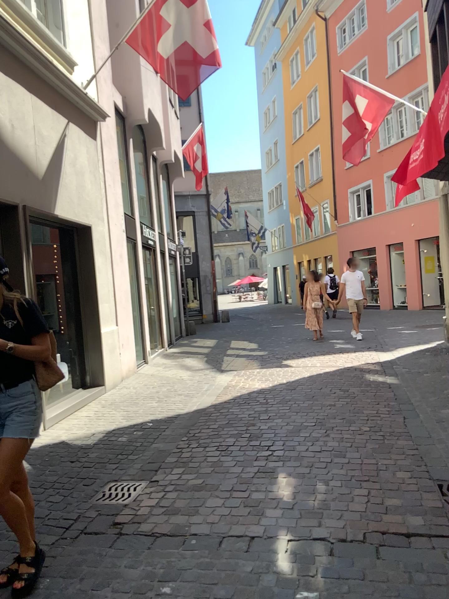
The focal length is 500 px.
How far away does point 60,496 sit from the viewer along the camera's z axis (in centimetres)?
351

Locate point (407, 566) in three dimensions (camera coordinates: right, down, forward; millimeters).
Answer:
(867, 1282, 2371)

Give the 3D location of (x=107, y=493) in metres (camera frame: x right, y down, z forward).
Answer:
(-0.83, 1.38, 3.49)

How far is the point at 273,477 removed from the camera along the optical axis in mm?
3531

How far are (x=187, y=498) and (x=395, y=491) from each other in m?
1.37

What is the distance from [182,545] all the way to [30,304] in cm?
154

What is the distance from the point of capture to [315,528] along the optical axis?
9.07ft

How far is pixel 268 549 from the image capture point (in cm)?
258

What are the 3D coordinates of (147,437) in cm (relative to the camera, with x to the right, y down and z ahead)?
(-74, 133, 472)

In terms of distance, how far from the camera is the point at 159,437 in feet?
15.4

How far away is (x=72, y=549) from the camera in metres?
2.80

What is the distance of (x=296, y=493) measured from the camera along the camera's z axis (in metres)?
3.24

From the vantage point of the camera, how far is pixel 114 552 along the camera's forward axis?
2.71m

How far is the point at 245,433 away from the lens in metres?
4.59
